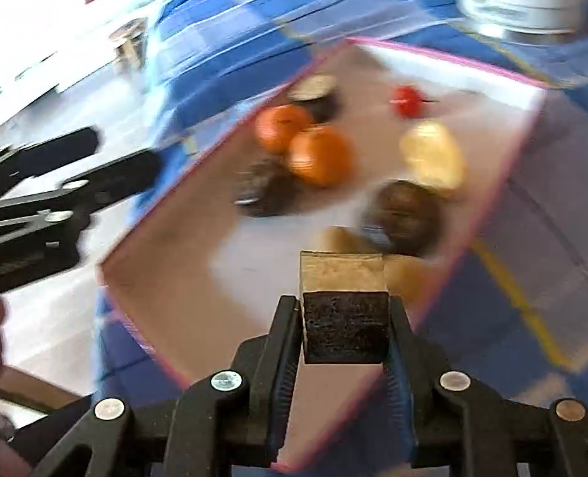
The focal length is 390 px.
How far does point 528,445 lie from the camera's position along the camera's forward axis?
6.0cm

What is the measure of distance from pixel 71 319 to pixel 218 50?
3.306 ft

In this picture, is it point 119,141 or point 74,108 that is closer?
point 119,141

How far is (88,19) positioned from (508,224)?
2.47m

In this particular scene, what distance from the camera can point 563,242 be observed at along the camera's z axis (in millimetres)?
194

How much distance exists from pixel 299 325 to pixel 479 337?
0.12 m

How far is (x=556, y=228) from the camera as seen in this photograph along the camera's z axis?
200mm

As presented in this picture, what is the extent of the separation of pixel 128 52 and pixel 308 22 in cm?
180.5

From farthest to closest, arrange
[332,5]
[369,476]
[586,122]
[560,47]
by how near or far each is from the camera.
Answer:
1. [332,5]
2. [560,47]
3. [586,122]
4. [369,476]

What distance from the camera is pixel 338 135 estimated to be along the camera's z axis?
24.7 cm

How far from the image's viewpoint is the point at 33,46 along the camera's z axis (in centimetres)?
205.0

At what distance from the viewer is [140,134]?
1.51 m

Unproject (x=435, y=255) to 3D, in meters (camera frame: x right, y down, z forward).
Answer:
(0.080, 0.011, 0.211)

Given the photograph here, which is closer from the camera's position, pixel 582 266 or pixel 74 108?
pixel 582 266

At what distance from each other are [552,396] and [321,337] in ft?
0.46

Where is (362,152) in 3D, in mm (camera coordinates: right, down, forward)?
(49, -63, 276)

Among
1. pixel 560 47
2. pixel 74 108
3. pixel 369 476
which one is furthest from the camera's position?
pixel 74 108

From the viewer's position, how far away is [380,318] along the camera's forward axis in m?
0.10

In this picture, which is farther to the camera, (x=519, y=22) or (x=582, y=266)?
(x=519, y=22)

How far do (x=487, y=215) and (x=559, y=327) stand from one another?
8.3 centimetres

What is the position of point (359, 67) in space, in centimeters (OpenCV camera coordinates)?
(6.0, -16.1, 33.7)

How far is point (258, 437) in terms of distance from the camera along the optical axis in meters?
0.07

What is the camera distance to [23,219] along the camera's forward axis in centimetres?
12.2
